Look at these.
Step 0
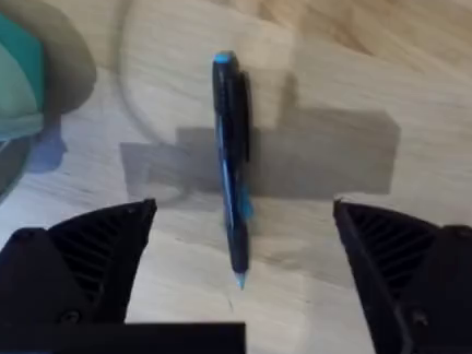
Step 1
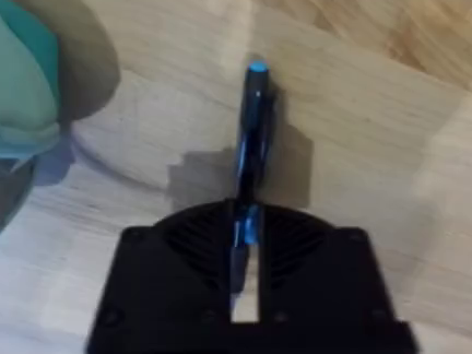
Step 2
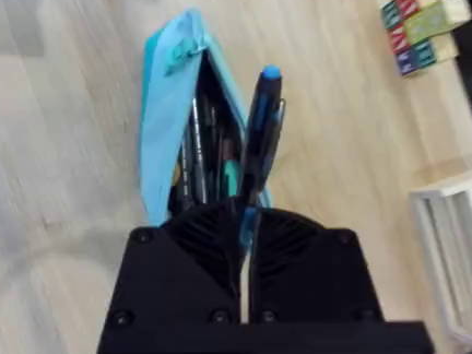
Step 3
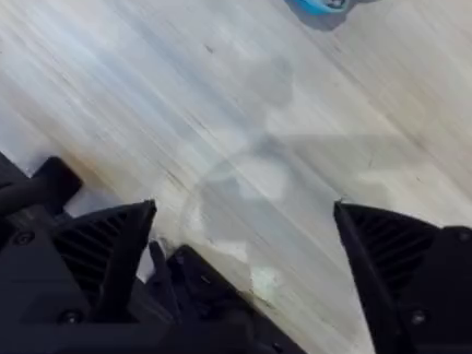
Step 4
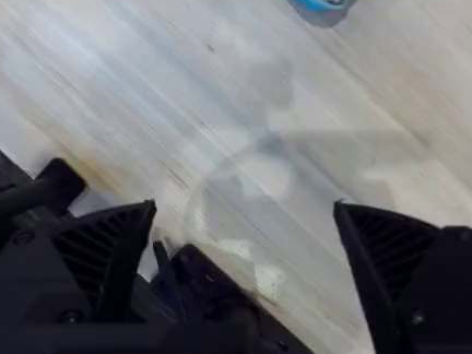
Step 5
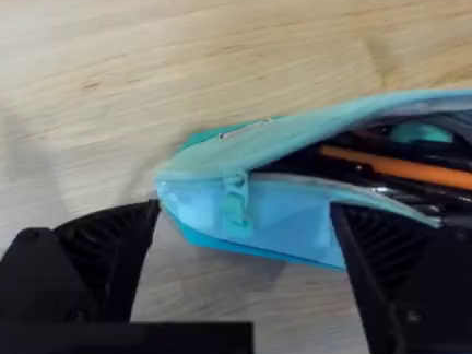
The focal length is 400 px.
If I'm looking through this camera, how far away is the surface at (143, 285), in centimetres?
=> I'd estimate 27.8 cm.
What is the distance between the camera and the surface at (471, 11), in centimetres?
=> 28.3 cm, roughly.
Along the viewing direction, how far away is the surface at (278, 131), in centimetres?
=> It's about 21.3 cm away.
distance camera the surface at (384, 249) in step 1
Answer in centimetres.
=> It's roughly 22.3 cm from the lens.
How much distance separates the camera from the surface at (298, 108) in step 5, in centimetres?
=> Around 28.2 cm.
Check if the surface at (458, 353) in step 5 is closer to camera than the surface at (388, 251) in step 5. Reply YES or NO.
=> YES.
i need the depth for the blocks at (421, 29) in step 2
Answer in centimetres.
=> It's roughly 45.1 cm from the lens.
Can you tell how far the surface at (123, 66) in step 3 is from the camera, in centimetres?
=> The camera is 41.8 cm from the surface at (123, 66) in step 3.
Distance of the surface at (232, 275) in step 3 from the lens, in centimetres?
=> Its depth is about 44.7 cm.
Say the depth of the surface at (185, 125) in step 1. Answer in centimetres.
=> 18.6 cm.
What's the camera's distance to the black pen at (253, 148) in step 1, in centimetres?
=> Maybe 19.5 cm.
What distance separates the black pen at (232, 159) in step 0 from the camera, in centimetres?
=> 20.6 cm from the camera.
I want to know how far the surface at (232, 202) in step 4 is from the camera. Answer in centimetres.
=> Depth: 43.3 cm.
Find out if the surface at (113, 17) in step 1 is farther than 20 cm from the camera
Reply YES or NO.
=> NO.
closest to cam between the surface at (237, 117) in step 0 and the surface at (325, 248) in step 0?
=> It looks like the surface at (237, 117) in step 0 is nearer.
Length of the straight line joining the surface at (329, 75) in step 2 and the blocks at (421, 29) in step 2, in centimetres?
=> It's about 11.3 cm.
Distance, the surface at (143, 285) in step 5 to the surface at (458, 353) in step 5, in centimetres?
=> Straight line: 21.8 cm.
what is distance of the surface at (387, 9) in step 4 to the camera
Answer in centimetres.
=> Estimated at 38.7 cm.
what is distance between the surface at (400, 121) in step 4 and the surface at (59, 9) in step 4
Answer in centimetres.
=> Roughly 36.8 cm in a straight line.
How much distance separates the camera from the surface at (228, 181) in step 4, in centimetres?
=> Close to 42.9 cm.
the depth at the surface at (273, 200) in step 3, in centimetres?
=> Around 42.8 cm.
